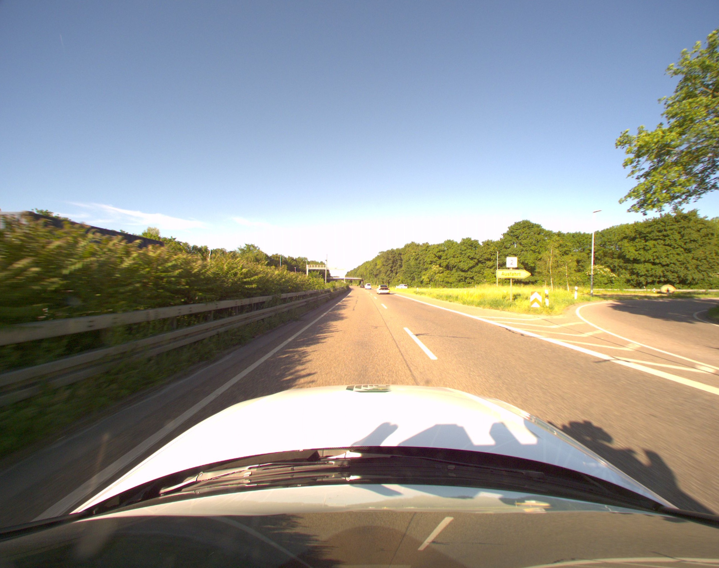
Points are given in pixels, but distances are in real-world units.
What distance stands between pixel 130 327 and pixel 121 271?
0.94 meters

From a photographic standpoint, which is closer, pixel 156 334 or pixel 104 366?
pixel 104 366

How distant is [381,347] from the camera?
6.62 metres

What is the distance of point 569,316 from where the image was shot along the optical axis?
12494 millimetres

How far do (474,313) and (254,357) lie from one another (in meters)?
11.2

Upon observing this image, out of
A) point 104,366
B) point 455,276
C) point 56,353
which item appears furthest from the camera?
point 455,276

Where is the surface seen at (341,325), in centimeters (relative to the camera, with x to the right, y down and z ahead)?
(-86, 161, 1009)

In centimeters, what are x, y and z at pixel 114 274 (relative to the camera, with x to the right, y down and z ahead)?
(-376, -11, 405)

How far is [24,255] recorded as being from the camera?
378 cm

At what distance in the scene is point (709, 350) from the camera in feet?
21.1

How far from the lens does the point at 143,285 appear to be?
14.2 ft

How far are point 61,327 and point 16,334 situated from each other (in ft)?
1.09

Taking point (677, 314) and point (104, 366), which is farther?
point (677, 314)

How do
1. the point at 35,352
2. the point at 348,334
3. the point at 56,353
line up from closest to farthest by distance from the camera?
the point at 35,352, the point at 56,353, the point at 348,334

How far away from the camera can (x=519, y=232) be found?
6458cm

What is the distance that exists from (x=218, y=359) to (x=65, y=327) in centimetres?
292

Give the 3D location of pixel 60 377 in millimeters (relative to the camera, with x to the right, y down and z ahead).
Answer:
(-3426, 1059, 3029)

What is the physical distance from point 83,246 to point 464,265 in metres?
75.8

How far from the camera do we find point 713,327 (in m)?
11.4

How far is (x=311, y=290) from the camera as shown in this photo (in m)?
20.4

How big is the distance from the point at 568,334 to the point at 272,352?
28.0ft

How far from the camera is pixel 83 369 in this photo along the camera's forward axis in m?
3.28
